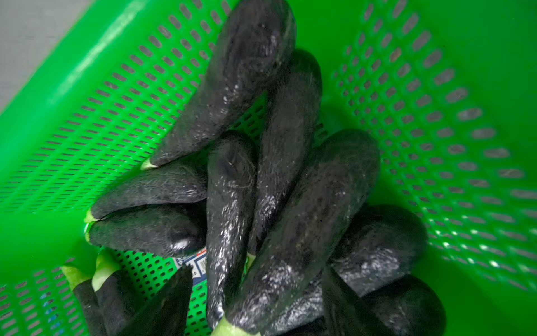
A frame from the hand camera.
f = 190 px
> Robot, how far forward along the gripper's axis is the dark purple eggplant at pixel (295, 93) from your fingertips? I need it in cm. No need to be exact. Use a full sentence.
The fingertips would draw level with the dark purple eggplant at pixel (295, 93) after a forward move of 5 centimeters.
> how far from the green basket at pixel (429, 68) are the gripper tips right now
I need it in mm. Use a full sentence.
From the end effector fingertips to the green basket at pixel (429, 68) it is 114 millimeters.
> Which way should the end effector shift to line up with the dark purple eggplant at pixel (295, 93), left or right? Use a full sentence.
To line up with the dark purple eggplant at pixel (295, 93), the gripper must shift right.
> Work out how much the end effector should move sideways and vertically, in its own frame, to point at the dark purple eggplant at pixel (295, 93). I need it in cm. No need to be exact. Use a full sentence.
Aligning the claw with the dark purple eggplant at pixel (295, 93) in the end effector's frame takes 2 centimeters to the right and 8 centimeters up.
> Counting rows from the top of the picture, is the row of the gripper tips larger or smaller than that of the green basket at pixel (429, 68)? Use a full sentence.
The row number is larger for the gripper tips.
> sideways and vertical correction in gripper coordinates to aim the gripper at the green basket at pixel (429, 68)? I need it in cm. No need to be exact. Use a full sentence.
In the gripper's frame, pointing the fingers straight at the green basket at pixel (429, 68) calls for a shift of 7 centimeters to the right and 9 centimeters up.
